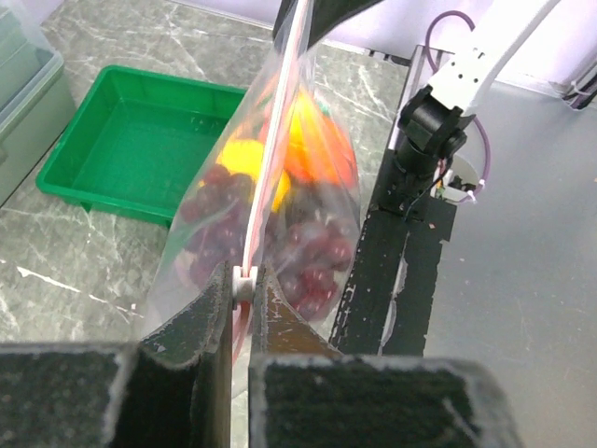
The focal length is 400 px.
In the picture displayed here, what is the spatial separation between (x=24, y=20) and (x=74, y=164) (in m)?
0.202

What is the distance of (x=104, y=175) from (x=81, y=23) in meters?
0.379

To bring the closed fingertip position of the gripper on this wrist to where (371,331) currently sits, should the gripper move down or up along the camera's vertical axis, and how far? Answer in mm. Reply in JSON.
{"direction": "down", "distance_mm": 122}

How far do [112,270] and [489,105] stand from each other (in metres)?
0.690

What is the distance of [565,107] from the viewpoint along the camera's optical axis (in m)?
0.764

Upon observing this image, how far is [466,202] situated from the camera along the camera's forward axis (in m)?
0.643

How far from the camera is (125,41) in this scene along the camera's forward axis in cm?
74.5

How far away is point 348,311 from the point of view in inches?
21.41

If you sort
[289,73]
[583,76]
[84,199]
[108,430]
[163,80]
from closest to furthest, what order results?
[108,430] → [289,73] → [84,199] → [163,80] → [583,76]

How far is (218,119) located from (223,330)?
0.631m

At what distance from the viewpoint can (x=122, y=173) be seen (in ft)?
1.993

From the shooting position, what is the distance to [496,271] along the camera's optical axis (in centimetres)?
59.2

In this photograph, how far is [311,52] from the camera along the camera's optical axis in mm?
176

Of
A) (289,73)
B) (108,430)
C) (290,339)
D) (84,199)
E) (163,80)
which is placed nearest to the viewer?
(108,430)

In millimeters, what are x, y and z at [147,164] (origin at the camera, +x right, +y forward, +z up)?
(-239, 619, 94)

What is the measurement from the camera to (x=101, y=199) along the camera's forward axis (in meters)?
0.516

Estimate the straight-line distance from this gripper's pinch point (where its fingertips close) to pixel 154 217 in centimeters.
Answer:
44.1

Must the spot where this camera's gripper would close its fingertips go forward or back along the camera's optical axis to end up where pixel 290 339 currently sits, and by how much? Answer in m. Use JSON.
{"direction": "back", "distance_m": 0.066}

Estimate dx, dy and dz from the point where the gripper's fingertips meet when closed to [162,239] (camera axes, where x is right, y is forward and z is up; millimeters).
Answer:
(-176, 415, -4)

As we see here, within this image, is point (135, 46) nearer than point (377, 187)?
No

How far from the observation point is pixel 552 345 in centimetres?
55.0

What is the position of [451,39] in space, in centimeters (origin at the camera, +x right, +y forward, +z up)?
(28.6, 78.2, 34.7)

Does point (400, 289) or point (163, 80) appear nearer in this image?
point (400, 289)

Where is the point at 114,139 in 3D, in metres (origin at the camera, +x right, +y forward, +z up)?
(-0.302, 0.635, 0.138)

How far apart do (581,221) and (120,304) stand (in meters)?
0.690

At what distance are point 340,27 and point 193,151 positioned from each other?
39.7 cm

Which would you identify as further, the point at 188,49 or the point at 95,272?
the point at 188,49
